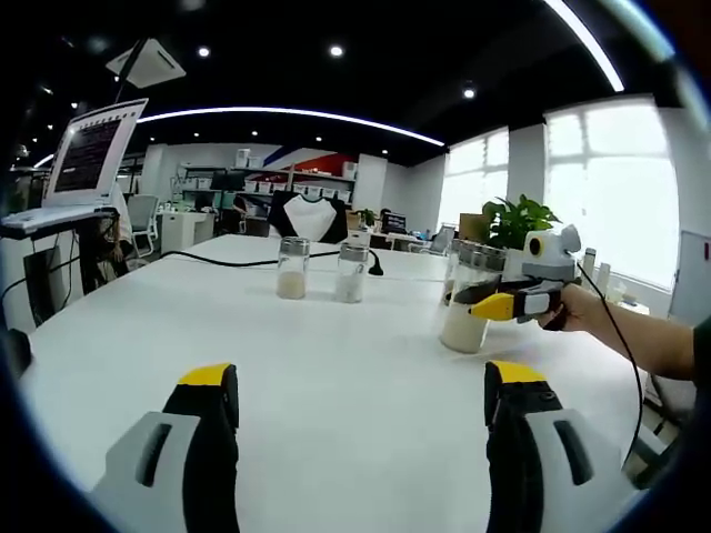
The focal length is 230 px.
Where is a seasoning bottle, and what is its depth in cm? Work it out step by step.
Position in the image: (294, 249)
Edges: (277, 266), (307, 269)
Span in pixels = √((307 − 277)² + (269 − 266)²) = 30 px
Real span ≈ 4.5 cm
Depth = focal length × real span ÷ span in pixels = 230 × 4.5 ÷ 30 = 34.5 cm
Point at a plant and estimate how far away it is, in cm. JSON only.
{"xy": [512, 221], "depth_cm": 76.5}
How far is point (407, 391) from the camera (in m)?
0.167
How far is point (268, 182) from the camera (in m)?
4.698
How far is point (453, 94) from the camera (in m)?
2.376
